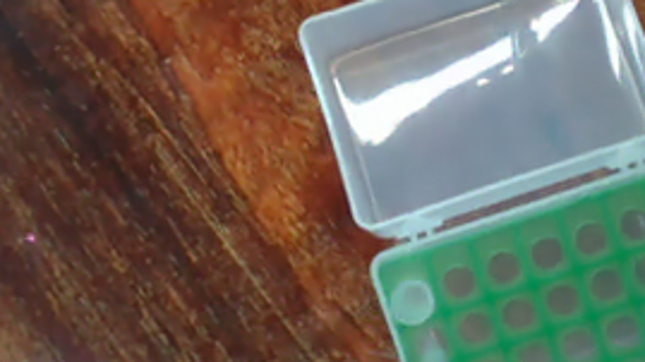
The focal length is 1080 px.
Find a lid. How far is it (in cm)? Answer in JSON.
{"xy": [485, 75], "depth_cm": 54.2}
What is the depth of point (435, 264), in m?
0.417
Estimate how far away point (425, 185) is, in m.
0.543
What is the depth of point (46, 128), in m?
0.556
